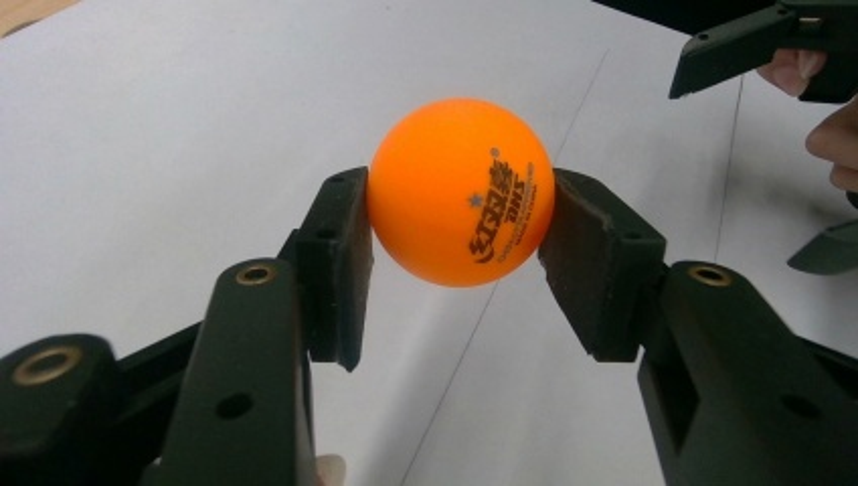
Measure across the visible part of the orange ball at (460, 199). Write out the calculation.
Physical size ~ 3.4 cm
Opposite edges: (460, 100), (460, 286)
Size in pixels = 286 - 100 = 186 px
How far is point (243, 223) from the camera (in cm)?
19.3
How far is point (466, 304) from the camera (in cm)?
18.6
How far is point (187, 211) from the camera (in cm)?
19.3
